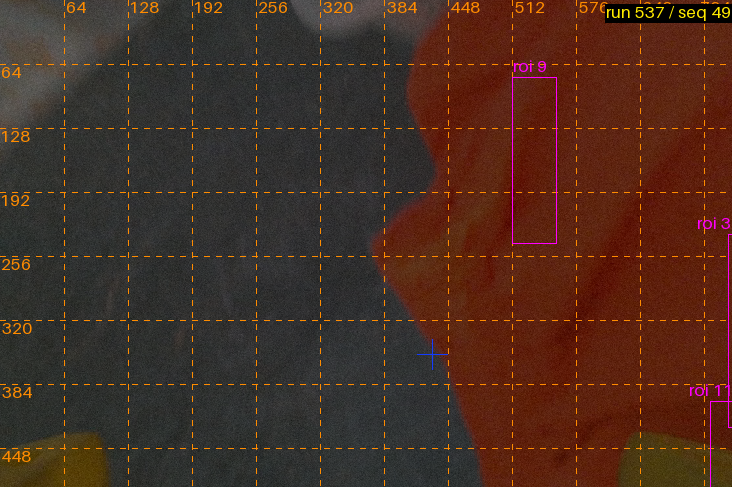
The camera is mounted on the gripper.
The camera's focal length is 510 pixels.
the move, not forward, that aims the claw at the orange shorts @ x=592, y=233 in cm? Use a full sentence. The lateral and vertical move bringing the gripper in line with the orange shorts @ x=592, y=233 is 7.7 cm right and 0.8 cm up.
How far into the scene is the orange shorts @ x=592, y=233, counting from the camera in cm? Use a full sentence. In camera coordinates, the orange shorts @ x=592, y=233 have a depth of 17.1 cm.
